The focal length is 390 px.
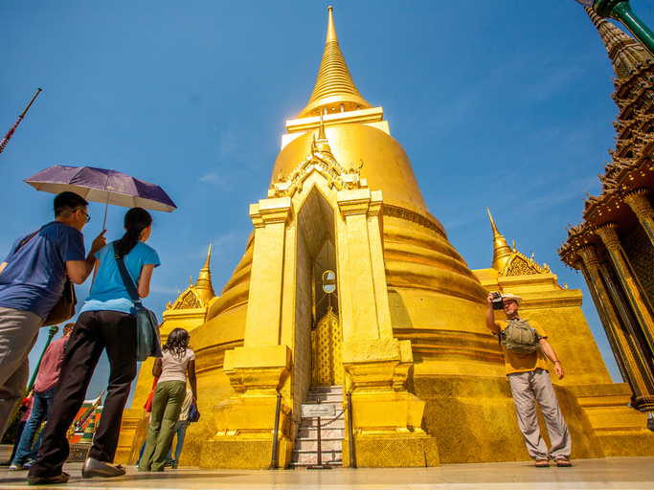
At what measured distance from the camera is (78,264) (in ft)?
6.99

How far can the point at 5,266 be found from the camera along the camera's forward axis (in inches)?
85.2

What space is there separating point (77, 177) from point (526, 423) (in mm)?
4008

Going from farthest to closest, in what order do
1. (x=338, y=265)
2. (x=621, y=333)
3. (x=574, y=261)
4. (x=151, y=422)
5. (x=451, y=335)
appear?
(x=574, y=261)
(x=621, y=333)
(x=451, y=335)
(x=338, y=265)
(x=151, y=422)

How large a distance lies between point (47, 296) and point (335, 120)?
1249cm

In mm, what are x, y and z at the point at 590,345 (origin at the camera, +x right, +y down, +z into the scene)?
(5914, 2245, 8888)

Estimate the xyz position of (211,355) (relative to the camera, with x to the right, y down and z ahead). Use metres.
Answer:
(-2.16, 2.05, 7.25)

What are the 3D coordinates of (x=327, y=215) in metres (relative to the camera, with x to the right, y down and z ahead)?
(0.00, -0.45, 6.02)

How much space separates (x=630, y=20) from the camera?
4.31 meters

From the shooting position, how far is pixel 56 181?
9.55 feet

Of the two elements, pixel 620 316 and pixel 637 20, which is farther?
pixel 620 316

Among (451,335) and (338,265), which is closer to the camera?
(338,265)

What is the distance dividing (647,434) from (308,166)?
7.55 metres

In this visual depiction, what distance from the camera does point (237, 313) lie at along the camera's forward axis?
7.36m

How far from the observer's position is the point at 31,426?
3743 mm

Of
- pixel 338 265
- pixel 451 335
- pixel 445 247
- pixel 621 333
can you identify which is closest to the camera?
pixel 338 265

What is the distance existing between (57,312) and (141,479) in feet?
3.32

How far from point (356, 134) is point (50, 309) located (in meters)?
10.2

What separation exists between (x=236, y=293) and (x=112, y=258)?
5719mm

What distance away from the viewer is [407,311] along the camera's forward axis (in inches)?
255

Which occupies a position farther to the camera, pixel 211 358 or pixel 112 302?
pixel 211 358

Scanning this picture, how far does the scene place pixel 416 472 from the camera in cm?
258

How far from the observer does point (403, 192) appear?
10184mm
